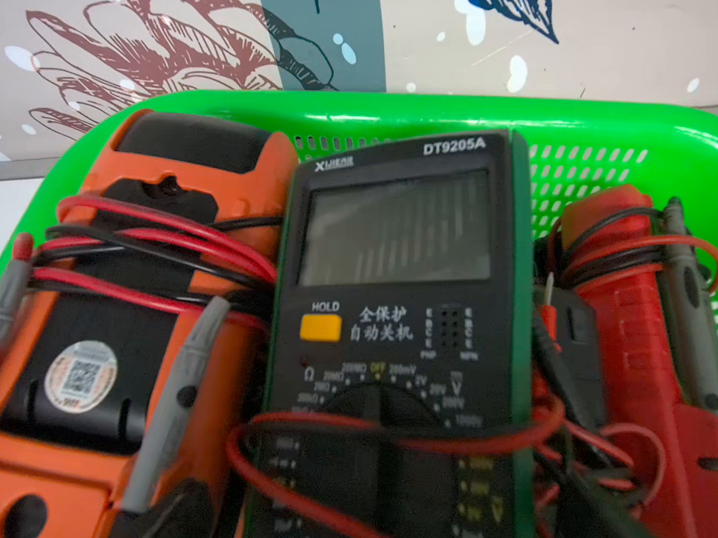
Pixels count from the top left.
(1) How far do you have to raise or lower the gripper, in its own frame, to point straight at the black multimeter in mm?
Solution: Up: 33mm.
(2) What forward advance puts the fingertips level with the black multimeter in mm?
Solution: About 29mm.
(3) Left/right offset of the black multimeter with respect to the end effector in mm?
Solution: Right: 5mm.
